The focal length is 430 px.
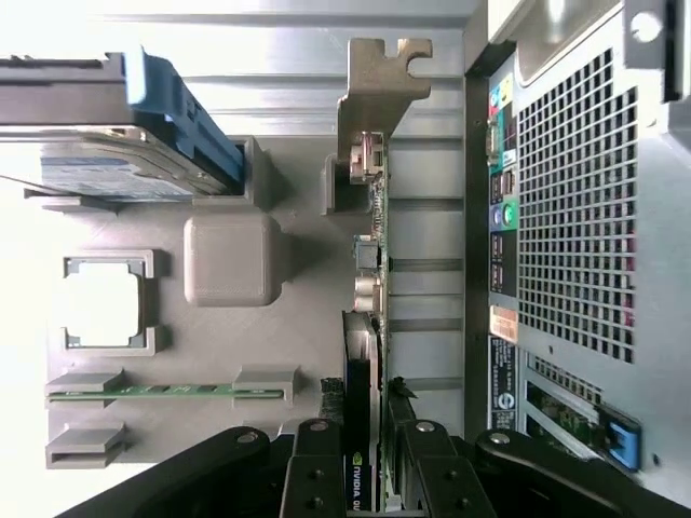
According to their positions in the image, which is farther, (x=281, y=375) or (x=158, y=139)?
(x=281, y=375)

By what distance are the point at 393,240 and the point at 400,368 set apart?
0.09 m

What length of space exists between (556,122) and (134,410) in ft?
0.95

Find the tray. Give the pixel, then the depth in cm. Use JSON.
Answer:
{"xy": [216, 185], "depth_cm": 21.0}

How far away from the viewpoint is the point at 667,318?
0.12m

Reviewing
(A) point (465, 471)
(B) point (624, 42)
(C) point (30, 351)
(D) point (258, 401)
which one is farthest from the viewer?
(C) point (30, 351)

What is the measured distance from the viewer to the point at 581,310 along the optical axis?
0.17m

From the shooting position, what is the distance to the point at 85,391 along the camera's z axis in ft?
0.80

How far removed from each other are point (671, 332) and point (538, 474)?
70 mm

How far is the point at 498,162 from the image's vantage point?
247 mm

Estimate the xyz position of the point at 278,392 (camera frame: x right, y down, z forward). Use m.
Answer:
(-0.039, 0.076, 0.250)

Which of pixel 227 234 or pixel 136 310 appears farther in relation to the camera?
pixel 136 310

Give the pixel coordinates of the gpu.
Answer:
(368, 270)

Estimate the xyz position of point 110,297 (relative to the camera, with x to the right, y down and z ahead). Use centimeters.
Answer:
(-14.0, 2.0, 25.2)

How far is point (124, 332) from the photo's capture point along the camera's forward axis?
0.25 m

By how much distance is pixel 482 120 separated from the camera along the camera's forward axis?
10.24 inches

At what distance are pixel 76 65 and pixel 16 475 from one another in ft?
0.94

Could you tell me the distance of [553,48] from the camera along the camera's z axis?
18.9 cm

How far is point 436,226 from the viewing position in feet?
0.92
